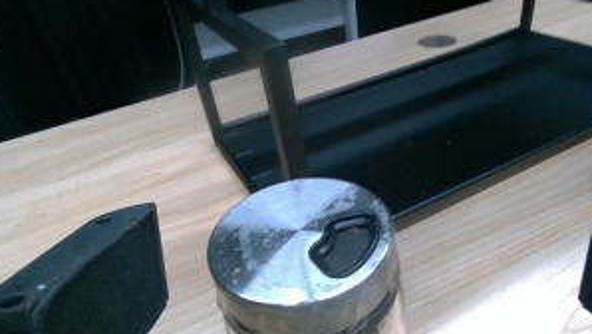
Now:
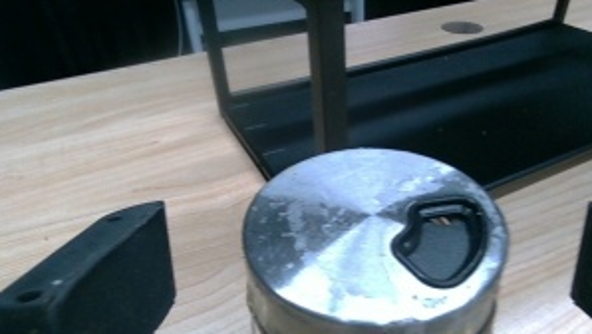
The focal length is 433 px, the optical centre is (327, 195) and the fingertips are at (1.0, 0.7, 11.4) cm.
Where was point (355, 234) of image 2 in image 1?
[285, 245]
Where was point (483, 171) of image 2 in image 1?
[447, 178]
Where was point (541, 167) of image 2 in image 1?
[497, 171]
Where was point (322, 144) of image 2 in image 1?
[287, 171]
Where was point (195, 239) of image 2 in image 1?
[195, 257]
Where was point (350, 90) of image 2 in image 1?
[312, 120]
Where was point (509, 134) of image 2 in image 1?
[472, 142]
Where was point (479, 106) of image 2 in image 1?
[447, 118]
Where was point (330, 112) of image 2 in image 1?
[289, 145]
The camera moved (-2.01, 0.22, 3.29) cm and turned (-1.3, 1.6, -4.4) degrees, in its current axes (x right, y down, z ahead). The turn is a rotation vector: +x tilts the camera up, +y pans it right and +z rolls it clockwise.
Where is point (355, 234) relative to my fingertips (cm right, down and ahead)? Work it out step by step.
In image 1: (285, 245)
Lens distortion: small
With the camera's turn undone = (285, 245) rotated by (1.3, -1.6, 4.4) degrees = (270, 231)
Disparity in x = 270 - 355 = -85 px
Pixels from centre = 270 - 327 = -57 px
Depth = (focal length × move right - pixels from centre × move ahead) / disparity = (433 × (-2.01) - (-57) × 3.29) / (-85) = (-870.33 - (-187.53)) / (-85) = -682.8 / (-85) = 8.0 cm
Right of the camera = (x - centre x) × depth / focal length = (355 - 327) × 8.0 / 433 = 0.5 cm
Down from the camera = (y - centre y) × depth / focal length = (234 - 195) × 8.0 / 433 = 0.7 cm
From the fingertips = (right, down, depth) - fingertips = (0.5, 0.7, 8.0) - (1.0, 0.7, 11.4) = (-0.5, 0.0, -3.4) cm
Between the fingers? maybe
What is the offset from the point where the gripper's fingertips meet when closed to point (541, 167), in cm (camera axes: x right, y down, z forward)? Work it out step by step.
In image 1: (497, 171)
Lens distortion: small
With the camera's turn undone = (497, 171) rotated by (1.3, -1.6, 4.4) degrees = (485, 174)
Disparity in x = 485 - 541 = -56 px
Pixels from centre = 485 - 327 = 158 px
Depth = (focal length × move right - pixels from centre × move ahead) / disparity = (433 × (-2.01) - 158 × 3.29) / (-56) = (-870.33 - 519.82) / (-56) = -1390.15 / (-56) = 24.8 cm
Right of the camera = (x - centre x) × depth / focal length = (541 - 327) × 24.8 / 433 = 12.3 cm
Down from the camera = (y - centre y) × depth / focal length = (167 - 195) × 24.8 / 433 = -1.6 cm
From the fingertips = (right, down, depth) - fingertips = (12.3, -1.6, 24.8) - (1.0, 0.7, 11.4) = (11.3, -2.3, 13.4) cm
Between the fingers? no
